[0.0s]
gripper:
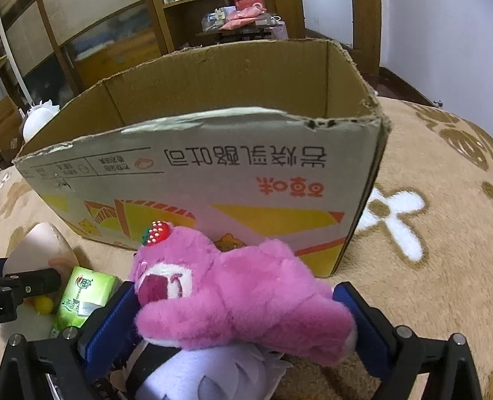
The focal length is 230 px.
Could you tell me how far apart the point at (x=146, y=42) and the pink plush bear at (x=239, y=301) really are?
~55.3 inches
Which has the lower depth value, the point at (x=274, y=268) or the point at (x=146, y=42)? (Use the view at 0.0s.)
The point at (x=274, y=268)
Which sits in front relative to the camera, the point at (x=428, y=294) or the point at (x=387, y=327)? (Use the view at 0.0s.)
The point at (x=387, y=327)
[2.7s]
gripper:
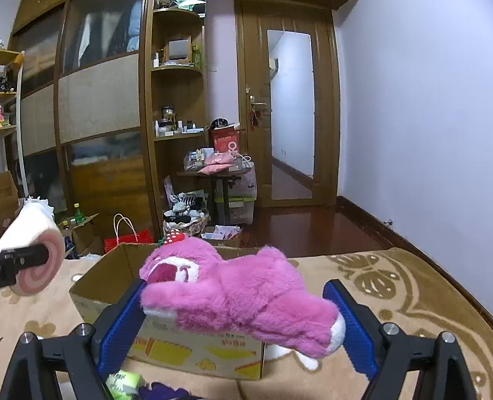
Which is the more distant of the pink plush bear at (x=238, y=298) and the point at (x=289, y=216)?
The point at (x=289, y=216)
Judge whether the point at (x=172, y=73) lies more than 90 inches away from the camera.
No
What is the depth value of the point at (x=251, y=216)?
~66.0 inches
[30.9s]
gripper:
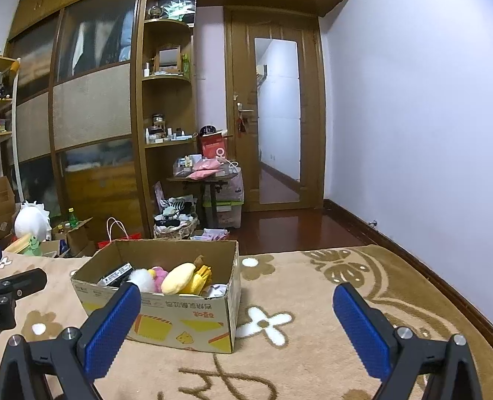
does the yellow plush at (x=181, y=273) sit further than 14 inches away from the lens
No
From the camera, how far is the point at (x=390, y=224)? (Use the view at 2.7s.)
~54.5 inches
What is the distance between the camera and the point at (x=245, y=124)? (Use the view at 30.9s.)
~74.8 inches
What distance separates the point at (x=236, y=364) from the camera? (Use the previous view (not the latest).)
~8.0 inches
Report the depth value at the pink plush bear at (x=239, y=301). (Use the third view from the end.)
~3.1 inches
